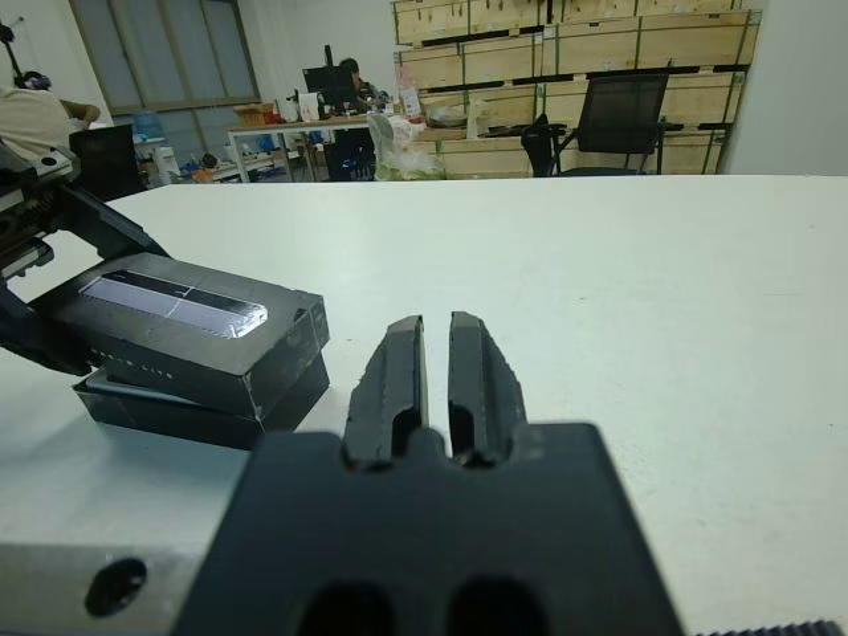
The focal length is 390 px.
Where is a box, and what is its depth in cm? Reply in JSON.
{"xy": [221, 341], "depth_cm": 14.7}
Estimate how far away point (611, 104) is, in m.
2.060
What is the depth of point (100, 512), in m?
0.142
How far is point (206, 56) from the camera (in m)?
4.155
